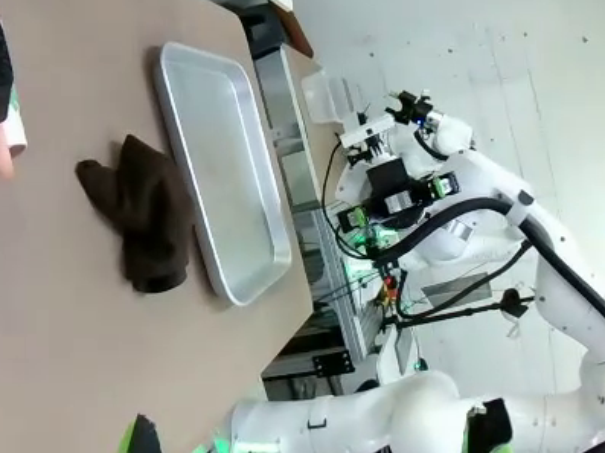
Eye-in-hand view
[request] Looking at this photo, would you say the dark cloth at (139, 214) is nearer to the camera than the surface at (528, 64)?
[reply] yes
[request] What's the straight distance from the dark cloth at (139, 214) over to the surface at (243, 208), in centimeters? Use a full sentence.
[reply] Measured point to point, the dark cloth at (139, 214) and the surface at (243, 208) are 33.5 cm apart.
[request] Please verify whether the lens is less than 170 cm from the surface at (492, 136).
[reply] no
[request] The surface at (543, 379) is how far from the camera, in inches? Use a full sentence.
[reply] The surface at (543, 379) has a depth from the camera of 136.3 in.
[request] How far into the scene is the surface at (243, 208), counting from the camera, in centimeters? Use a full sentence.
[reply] The depth of the surface at (243, 208) is 85.7 cm.
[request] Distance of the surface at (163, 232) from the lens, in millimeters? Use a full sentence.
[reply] In this image, the depth of the surface at (163, 232) is roughly 536 mm.
